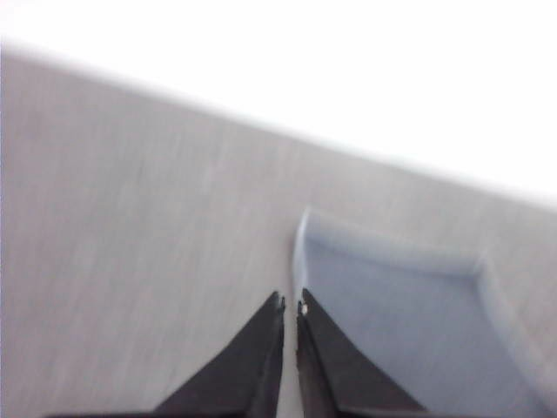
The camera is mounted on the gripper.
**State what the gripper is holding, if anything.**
Nothing visible

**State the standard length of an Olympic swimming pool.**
50 metres

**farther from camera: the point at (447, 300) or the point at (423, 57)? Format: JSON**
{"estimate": "point at (423, 57)"}

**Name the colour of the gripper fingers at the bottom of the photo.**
Black

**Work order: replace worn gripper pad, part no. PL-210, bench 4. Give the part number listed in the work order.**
PL-210

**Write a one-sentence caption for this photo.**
A blurry view past dark gripper fingers shows a grey surface with a pale-edged, blue-grey shape on it.

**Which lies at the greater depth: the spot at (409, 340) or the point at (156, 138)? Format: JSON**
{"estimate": "point at (156, 138)"}

